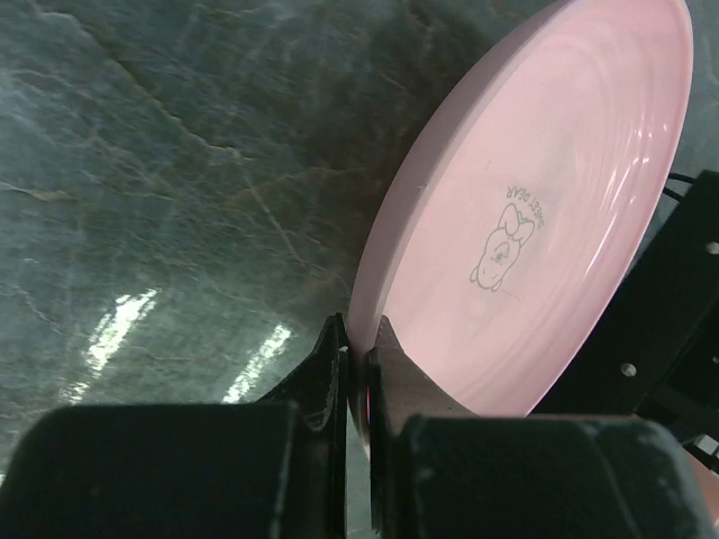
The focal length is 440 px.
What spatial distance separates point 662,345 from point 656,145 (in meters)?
0.14

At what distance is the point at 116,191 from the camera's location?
0.12m

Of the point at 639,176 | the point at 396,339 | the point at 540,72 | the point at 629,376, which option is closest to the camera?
the point at 396,339

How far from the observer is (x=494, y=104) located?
0.456 ft

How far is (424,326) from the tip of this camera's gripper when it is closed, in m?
0.03

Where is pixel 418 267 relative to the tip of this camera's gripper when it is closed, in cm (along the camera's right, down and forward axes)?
(2.0, -2.0, 0.4)

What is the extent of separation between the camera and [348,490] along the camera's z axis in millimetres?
84

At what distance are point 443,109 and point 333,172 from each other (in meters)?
0.06

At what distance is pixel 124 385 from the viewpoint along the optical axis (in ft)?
0.49

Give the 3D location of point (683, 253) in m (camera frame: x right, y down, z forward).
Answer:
(0.209, -0.012, 0.287)

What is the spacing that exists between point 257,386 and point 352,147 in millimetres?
105

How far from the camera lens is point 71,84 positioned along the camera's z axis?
108mm

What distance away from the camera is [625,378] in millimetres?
278

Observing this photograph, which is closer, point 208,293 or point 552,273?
point 208,293

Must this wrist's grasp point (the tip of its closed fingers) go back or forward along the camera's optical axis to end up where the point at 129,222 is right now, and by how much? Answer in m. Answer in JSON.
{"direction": "back", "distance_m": 0.020}

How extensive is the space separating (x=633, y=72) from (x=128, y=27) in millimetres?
174

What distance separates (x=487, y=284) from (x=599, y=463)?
164mm

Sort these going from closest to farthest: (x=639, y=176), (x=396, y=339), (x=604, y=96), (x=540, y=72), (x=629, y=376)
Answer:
(x=396, y=339) → (x=540, y=72) → (x=604, y=96) → (x=639, y=176) → (x=629, y=376)

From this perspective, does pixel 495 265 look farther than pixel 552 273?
No

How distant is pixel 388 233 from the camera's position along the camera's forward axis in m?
0.11

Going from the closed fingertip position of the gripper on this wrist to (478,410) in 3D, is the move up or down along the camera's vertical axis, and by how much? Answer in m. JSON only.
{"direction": "down", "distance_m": 0.050}

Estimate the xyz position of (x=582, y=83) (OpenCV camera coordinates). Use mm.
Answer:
(80, -69, 160)

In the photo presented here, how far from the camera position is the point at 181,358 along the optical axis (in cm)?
15.8

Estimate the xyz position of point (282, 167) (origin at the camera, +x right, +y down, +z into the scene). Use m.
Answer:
(-0.028, -0.035, 0.149)

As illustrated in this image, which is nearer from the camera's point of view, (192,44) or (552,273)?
(192,44)

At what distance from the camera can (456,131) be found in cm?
9.8

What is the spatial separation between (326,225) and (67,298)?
0.286ft
